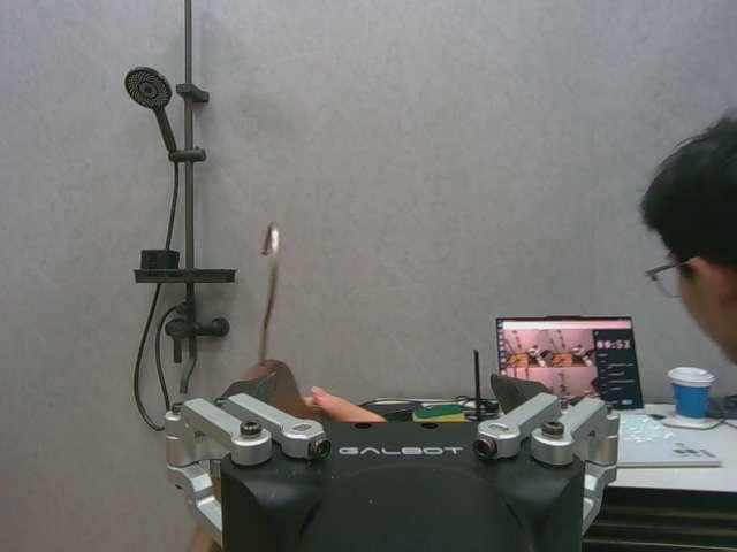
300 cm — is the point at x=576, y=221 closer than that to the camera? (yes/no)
yes
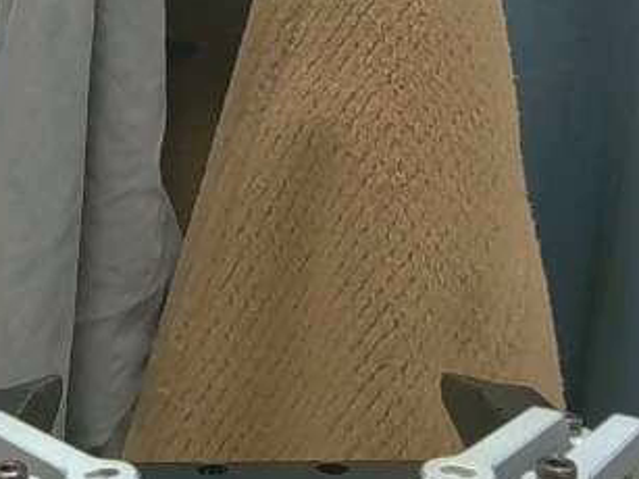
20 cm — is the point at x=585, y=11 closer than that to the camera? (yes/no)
no
